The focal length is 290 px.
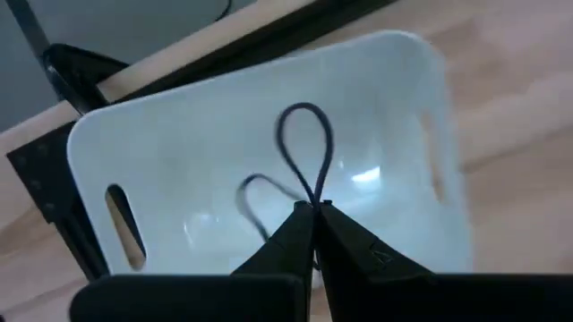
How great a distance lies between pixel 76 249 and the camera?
0.23 meters

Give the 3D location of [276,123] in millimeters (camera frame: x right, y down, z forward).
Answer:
(-10, -30, 219)

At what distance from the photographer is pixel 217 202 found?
8.99 inches

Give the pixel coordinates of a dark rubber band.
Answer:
(304, 142)

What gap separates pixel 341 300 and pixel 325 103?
0.16m

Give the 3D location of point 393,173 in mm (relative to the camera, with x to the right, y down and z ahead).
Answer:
(80, 8, 222)

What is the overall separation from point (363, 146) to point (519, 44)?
13.1 cm

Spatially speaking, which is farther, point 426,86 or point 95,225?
point 95,225

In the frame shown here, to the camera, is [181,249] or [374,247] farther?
[181,249]

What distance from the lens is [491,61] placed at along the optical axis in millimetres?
207

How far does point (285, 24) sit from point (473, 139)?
163mm

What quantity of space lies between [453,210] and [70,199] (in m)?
0.29

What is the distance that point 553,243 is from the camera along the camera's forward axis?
22.9cm

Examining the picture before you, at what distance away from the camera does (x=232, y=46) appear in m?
0.21

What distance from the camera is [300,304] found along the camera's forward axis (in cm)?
4.0

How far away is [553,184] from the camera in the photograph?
22.1 centimetres

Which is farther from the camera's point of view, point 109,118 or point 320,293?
point 320,293

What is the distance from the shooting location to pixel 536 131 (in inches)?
8.44
